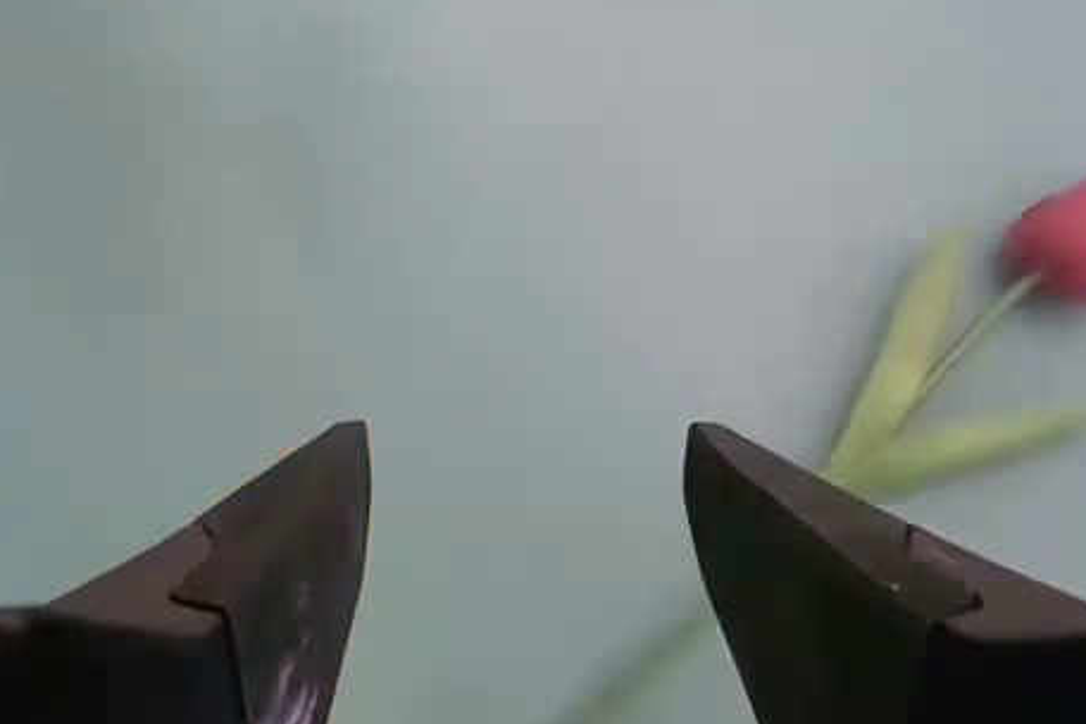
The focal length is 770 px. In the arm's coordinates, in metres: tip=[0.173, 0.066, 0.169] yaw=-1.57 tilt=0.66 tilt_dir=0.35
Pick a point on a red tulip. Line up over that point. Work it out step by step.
Red tulip: at (1082, 234)
Going straight down, the gripper lands at: (618, 500)
Offset right in the picture ≈ 0.148 m
Offset up in the picture ≈ 0.081 m
Picture right, in the arm's axes = (cos(yaw), sin(yaw)) = (cos(-1.57), sin(-1.57)) = (0.001, -1.000)
Picture up, in the arm's axes = (-sin(yaw), cos(yaw)) = (1.000, 0.001)
Move = offset right × picture right + offset up × picture up = 0.148 × (0.001, -1.000) + 0.081 × (1.000, 0.001) = (0.081, -0.148) m
Goal = tip + move = (0.173, 0.066) + (0.081, -0.148) = (0.254, -0.082) m
Length of the move = √(0.081² + (-0.148)²) = 0.169 m
Lined up before moving (within 0.02 m)? 0.169 ≥ 0.02, so no
